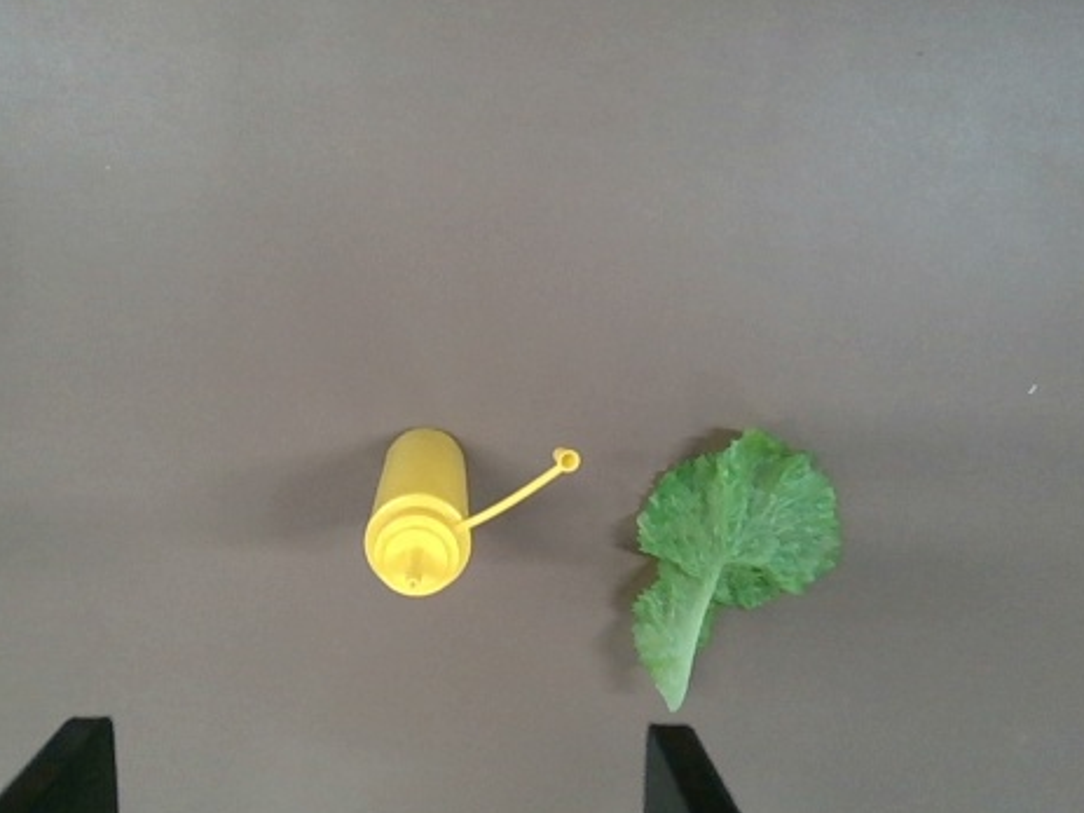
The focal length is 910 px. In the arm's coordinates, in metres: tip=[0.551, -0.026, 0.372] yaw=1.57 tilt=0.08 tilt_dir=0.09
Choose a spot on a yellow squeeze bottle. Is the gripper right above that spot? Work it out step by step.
Yellow squeeze bottle: pixel (420, 542)
Spot straight below the gripper: (418, 395)
Gap right in the picture ≈ 0.002 m
Gap up in the picture ≈ -0.039 m
Picture right, in the arm's axes = (cos(yaw), sin(yaw)) = (cos(1.57), sin(1.57)) = (0.001, 1.000)
Picture up, in the arm's axes = (-sin(yaw), cos(yaw)) = (-1.000, 0.001)
Move = gap right × picture right + gap up × picture up = 0.002 × (0.001, 1.000) + (-0.039) × (-1.000, 0.001) = (0.039, 0.002) m
Goal = tip + move = (0.551, -0.026) + (0.039, 0.002) = (0.590, -0.024) m
Length of the move = √(0.039² + 0.002²) = 0.039 m
Lined up (within 0.02 m)? 0.039 ≥ 0.02, so no
